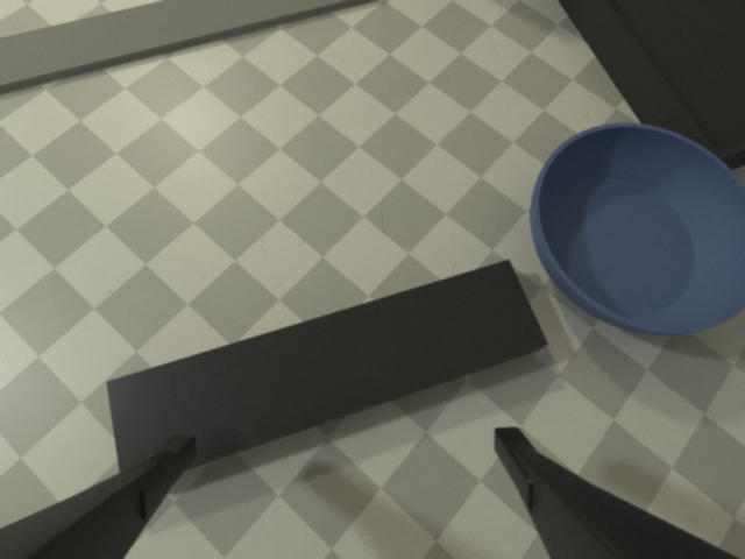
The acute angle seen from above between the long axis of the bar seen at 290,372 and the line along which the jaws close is 17 deg.
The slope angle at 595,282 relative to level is 0 deg.
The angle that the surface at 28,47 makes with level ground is 0 deg.
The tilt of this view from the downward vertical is 21 deg.
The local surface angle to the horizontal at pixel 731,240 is 63 deg.
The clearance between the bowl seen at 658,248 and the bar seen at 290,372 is 1 centimetre.
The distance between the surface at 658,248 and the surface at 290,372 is 15 centimetres.
